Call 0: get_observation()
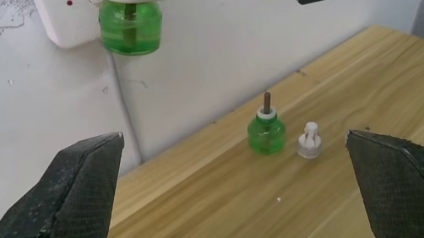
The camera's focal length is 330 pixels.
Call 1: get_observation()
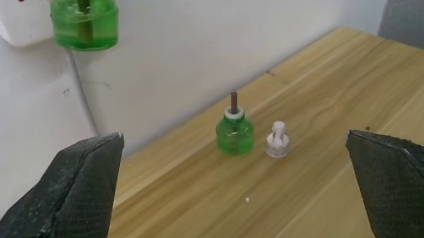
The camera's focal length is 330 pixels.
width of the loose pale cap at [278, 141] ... 0.025 m.
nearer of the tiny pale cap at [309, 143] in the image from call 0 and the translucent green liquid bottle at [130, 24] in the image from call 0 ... The translucent green liquid bottle.
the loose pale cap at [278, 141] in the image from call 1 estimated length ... 0.042 m.
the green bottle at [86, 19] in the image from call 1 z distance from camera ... 0.203 m.
